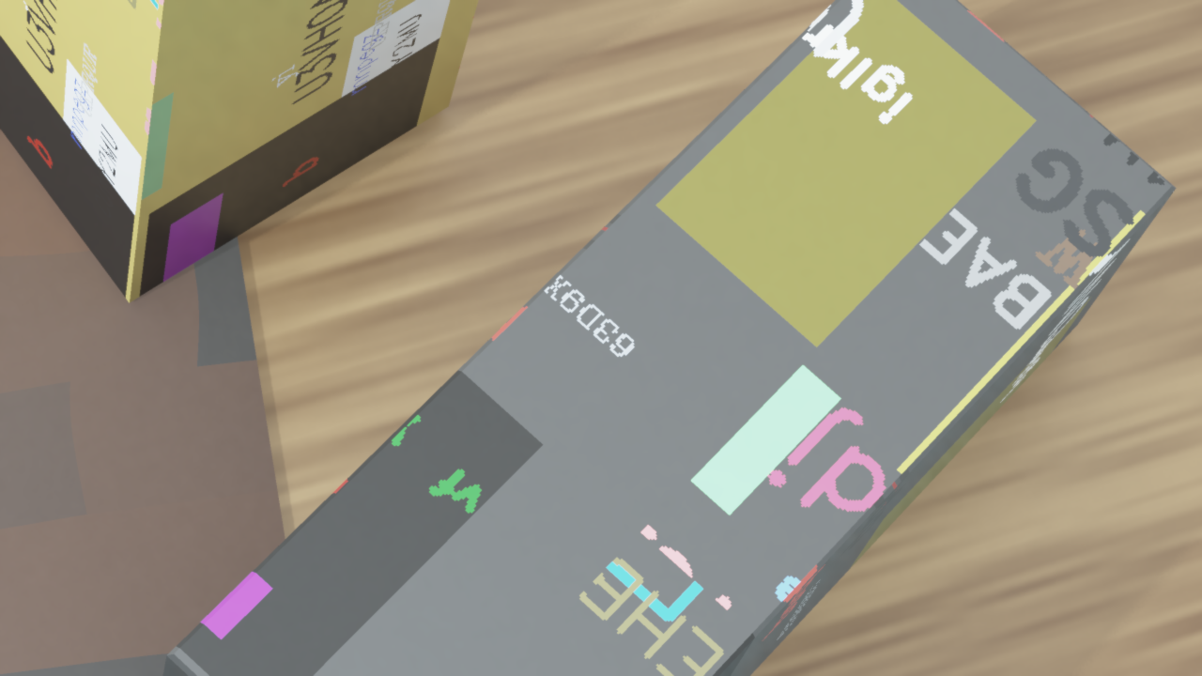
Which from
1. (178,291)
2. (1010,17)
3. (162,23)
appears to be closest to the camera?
(162,23)

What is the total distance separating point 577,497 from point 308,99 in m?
0.093

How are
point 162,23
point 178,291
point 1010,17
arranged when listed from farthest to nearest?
point 1010,17, point 178,291, point 162,23

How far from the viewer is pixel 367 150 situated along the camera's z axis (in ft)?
2.359

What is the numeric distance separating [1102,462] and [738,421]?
0.110m

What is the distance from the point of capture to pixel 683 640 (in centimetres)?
62.6

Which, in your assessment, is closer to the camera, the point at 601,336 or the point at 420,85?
the point at 601,336

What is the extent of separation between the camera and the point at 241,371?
702 millimetres

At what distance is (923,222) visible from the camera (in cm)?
66.2

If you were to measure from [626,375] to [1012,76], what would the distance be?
0.306 feet

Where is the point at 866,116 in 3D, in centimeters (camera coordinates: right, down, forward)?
(4.7, -3.9, 66.8)

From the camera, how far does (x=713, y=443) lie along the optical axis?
640 millimetres

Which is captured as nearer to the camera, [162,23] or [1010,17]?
[162,23]

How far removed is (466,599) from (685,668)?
0.038 meters

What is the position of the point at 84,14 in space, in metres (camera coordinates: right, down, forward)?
(-0.086, -0.054, 0.629)

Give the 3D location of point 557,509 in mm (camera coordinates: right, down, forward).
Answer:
(-7, 29, 631)

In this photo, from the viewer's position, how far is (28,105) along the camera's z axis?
68.7 cm

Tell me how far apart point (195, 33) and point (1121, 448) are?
21.4 centimetres

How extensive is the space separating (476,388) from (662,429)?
1.27 inches

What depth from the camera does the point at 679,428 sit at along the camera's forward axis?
2.100 feet

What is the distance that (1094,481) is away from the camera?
0.723 m

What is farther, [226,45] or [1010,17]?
[1010,17]

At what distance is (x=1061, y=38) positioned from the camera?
75.9 centimetres
